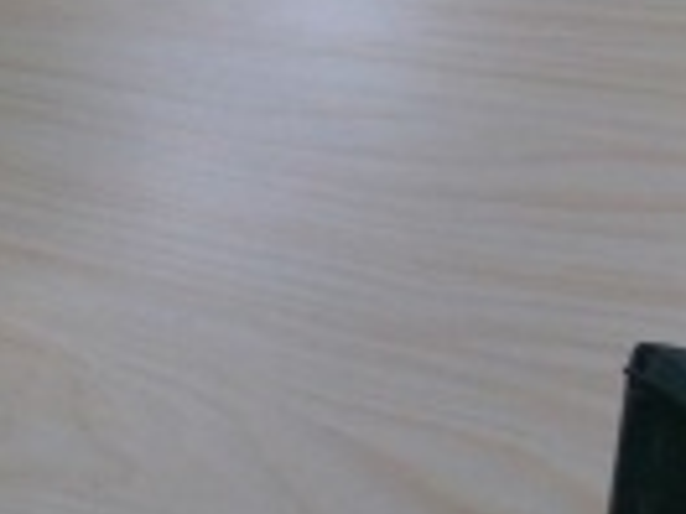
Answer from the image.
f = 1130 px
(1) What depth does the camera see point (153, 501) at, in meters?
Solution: Maybe 0.213 meters.
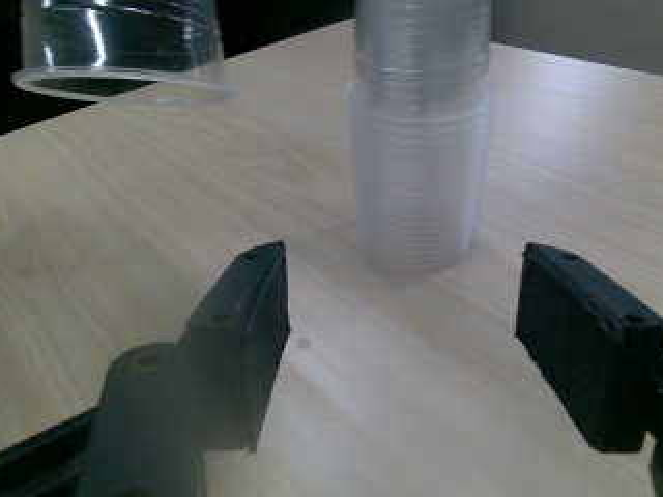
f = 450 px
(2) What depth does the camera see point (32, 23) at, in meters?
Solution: Maybe 0.140 meters.
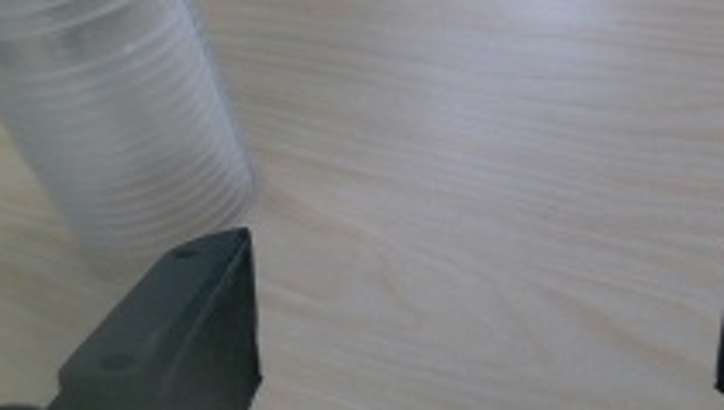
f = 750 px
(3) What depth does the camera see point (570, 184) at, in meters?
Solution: Maybe 0.253 meters.
